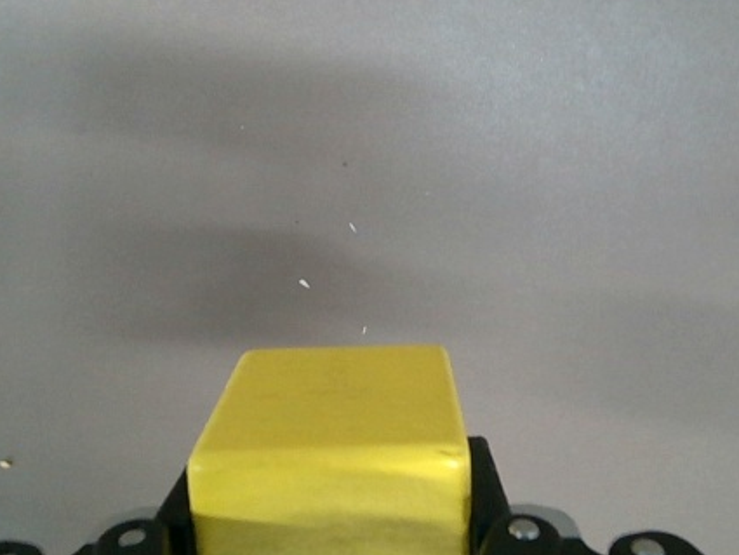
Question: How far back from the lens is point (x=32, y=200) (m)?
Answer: 0.301 metres

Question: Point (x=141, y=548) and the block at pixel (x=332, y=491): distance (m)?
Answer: 0.032 metres

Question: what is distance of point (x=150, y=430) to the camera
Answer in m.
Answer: 0.332 metres

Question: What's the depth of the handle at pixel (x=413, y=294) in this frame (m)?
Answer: I don't see the handle anywhere in the frame.

